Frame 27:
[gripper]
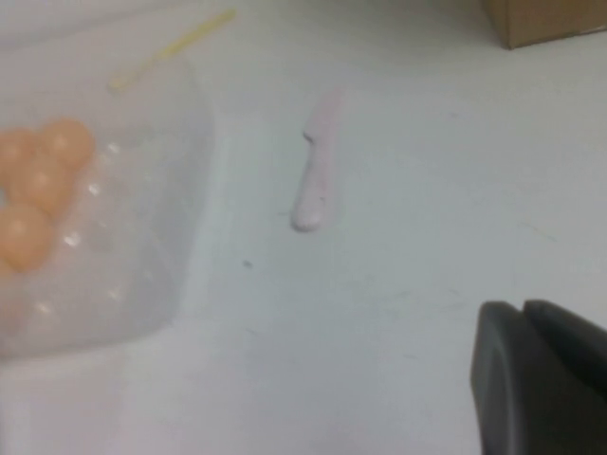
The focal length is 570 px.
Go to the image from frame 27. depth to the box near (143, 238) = 39.6 cm
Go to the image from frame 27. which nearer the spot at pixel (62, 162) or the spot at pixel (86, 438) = the spot at pixel (86, 438)
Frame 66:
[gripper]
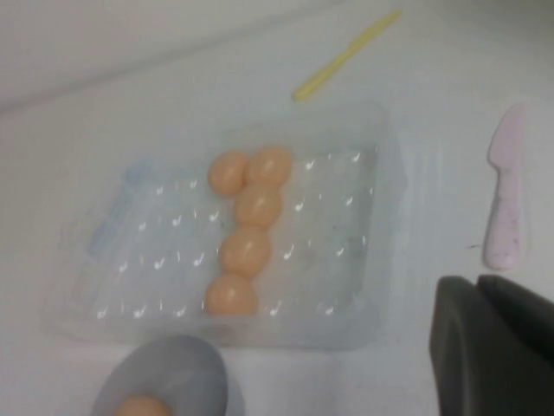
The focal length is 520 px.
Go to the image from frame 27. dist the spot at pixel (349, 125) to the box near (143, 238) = 17.1 cm
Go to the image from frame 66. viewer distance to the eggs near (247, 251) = 45.0 cm
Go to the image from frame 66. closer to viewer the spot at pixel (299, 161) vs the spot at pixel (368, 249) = the spot at pixel (368, 249)
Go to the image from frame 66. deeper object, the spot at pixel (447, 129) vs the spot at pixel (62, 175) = the spot at pixel (62, 175)
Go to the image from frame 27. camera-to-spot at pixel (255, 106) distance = 49.0 cm
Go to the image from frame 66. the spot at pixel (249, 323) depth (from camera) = 41.4 cm
